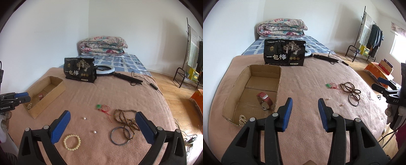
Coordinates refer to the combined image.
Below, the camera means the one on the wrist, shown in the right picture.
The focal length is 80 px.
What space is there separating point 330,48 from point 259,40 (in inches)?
67.86

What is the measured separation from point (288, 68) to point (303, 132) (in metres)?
0.33

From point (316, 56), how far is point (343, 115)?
46.9 centimetres

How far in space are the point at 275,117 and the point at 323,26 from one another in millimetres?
1945

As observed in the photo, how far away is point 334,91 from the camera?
0.35 meters

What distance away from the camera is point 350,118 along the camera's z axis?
24.8 cm

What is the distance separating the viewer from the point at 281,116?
3.15 inches

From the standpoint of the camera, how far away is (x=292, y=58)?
1.410 feet

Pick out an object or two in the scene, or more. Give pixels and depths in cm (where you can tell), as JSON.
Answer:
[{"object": "clothes rack", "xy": [367, 35]}, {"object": "red-strapped watch", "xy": [264, 101], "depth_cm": 19.7}, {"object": "folded floral quilt", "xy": [281, 28], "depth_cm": 90.9}, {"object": "open cardboard box", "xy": [277, 81]}, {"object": "black snack bag", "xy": [284, 53], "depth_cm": 41.1}]

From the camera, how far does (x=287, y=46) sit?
0.40 meters

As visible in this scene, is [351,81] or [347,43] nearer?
[351,81]

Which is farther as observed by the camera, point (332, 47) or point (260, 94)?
point (332, 47)

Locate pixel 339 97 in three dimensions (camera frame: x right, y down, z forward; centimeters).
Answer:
(16.1, 8.2, 32.6)

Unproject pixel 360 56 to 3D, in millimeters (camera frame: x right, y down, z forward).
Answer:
(1965, -819, 2168)

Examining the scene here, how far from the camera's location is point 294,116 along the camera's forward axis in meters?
0.23

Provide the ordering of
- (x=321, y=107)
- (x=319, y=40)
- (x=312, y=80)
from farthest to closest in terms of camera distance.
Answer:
(x=319, y=40) → (x=312, y=80) → (x=321, y=107)

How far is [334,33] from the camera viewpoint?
1.64m

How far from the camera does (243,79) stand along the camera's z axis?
0.833 ft
